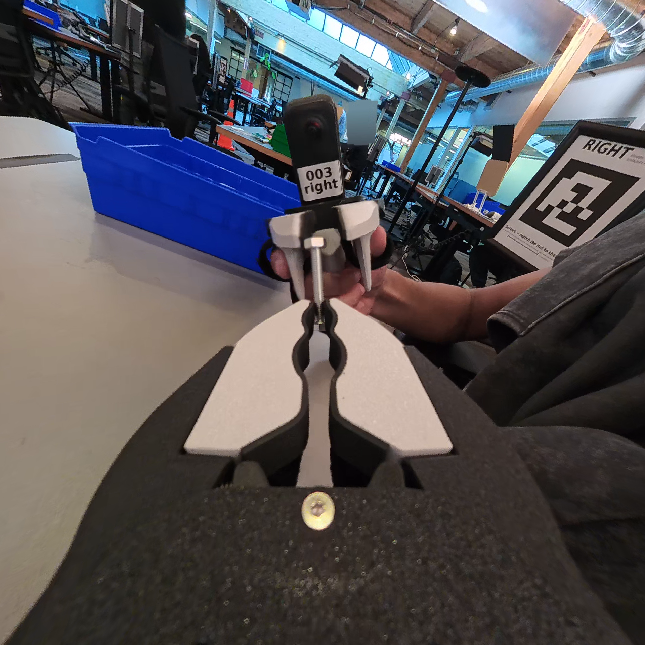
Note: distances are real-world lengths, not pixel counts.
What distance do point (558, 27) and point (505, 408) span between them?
192.49 inches

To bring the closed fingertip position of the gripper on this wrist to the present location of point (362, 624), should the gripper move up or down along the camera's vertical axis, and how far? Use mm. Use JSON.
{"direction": "down", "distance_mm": 51}

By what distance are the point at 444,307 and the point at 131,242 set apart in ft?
1.466

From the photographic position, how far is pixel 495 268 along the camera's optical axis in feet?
7.750

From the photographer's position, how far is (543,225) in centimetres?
65.3

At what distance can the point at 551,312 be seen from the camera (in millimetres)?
322

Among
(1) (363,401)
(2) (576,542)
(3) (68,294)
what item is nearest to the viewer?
(1) (363,401)

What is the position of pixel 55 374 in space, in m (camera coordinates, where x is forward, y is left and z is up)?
(0.195, 0.192, -0.037)

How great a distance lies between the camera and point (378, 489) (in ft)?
0.170

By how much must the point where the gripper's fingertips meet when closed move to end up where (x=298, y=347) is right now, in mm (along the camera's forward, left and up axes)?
(-48, 7, -18)

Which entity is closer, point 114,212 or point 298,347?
point 298,347

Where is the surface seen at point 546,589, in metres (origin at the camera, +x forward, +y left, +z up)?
(0.041, -0.034, -0.040)

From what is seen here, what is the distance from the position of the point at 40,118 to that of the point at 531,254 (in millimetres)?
3705

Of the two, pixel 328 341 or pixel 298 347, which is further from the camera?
pixel 328 341

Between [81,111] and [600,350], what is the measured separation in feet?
16.308

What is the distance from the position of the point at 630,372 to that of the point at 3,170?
779 millimetres

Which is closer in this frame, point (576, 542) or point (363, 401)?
point (363, 401)

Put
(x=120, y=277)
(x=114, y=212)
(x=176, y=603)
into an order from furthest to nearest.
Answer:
(x=114, y=212)
(x=120, y=277)
(x=176, y=603)

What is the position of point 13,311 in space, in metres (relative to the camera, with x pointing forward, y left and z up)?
(0.220, 0.251, 0.009)

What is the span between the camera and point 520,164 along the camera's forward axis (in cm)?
455.8

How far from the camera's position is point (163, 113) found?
257.1 centimetres

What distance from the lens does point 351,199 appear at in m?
0.226

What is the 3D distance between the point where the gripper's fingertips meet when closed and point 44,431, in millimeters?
189

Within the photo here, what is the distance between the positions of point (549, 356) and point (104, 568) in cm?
39.7

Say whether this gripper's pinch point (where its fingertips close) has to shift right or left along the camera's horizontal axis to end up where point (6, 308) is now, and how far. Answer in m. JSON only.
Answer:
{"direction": "left", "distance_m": 0.255}

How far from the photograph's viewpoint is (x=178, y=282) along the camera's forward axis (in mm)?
327

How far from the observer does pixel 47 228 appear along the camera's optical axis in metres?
0.314
